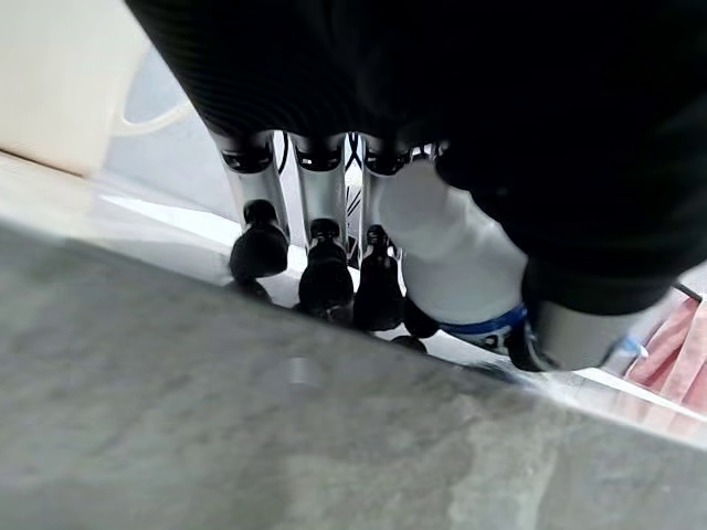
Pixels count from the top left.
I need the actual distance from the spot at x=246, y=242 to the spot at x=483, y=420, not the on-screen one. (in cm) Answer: Around 10.2 centimetres, point to point.
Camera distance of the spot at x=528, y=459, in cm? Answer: Somewhere near 13.0 centimetres.
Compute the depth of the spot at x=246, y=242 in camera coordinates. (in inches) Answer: I'd estimate 4.7 inches.
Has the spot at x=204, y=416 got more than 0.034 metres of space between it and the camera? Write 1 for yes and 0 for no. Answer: 1
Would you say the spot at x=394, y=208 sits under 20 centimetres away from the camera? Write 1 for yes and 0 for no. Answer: 1
